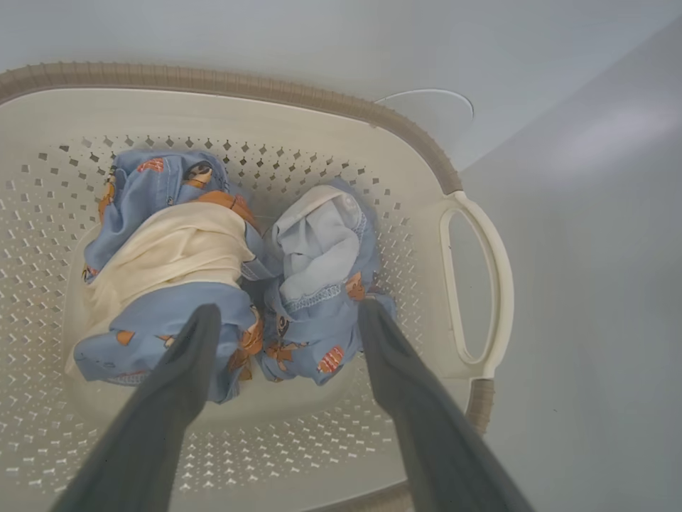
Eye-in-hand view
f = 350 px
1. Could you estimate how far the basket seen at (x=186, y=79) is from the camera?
about 19.4 cm
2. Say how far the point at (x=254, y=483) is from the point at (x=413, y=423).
about 16.5 cm
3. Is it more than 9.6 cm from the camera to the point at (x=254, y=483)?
yes
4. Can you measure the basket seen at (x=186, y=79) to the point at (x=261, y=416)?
about 24.5 cm
